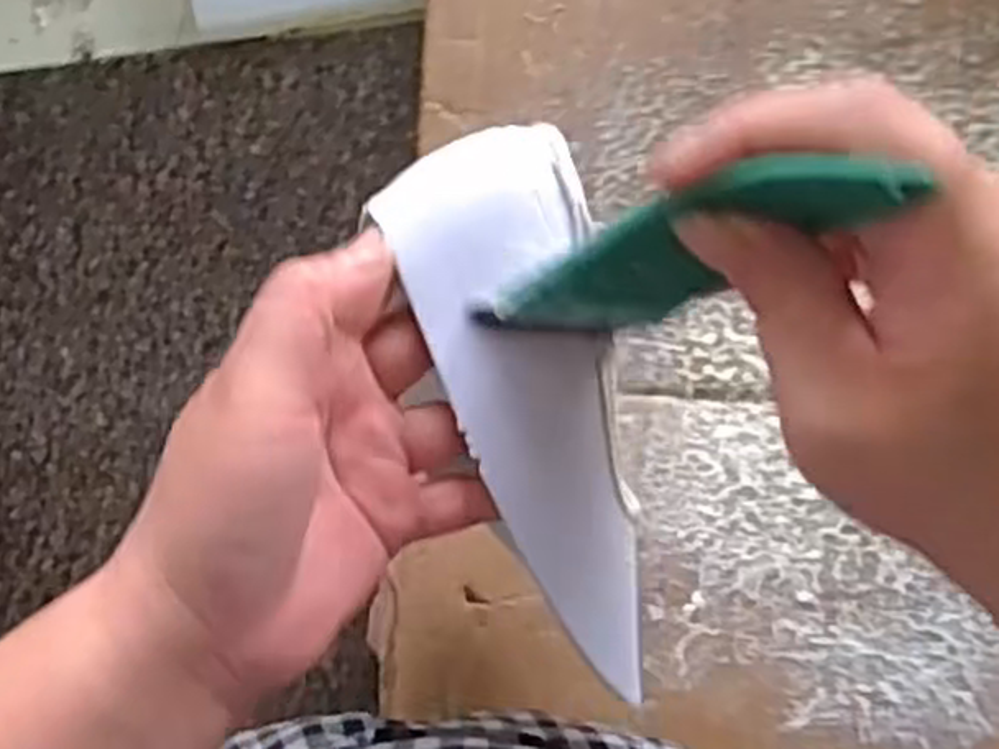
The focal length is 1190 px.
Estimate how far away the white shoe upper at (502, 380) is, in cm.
35.5
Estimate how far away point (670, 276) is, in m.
0.278
